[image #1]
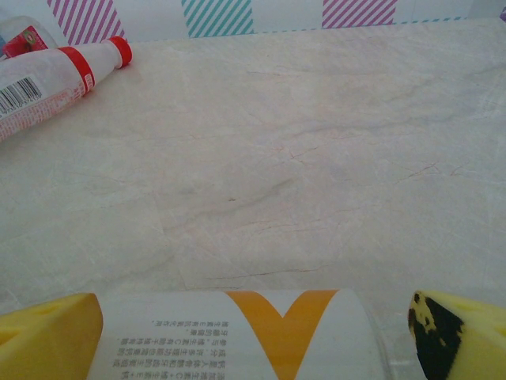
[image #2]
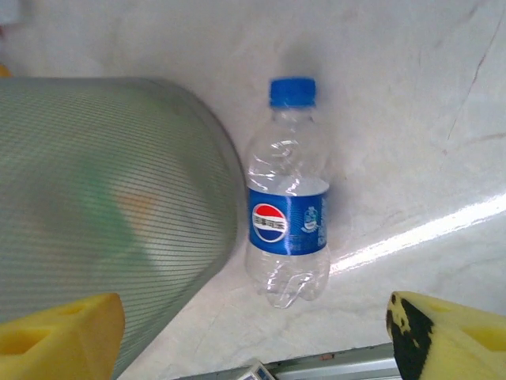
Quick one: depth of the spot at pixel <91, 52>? Approximately 317 mm.
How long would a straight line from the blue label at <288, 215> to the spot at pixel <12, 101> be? Approximately 164 mm.
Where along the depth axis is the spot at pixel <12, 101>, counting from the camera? Somewhere near 157 mm.
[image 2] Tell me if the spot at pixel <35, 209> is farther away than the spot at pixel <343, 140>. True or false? false
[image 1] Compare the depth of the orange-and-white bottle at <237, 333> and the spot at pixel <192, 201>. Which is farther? The spot at pixel <192, 201> sits farther back.
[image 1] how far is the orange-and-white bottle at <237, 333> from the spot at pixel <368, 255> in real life Roughly 110 mm.
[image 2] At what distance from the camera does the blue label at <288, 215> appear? Maybe 198 mm.
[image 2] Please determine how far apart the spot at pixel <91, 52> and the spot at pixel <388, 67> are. It comes to 287 mm.
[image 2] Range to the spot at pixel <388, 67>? 189 mm.
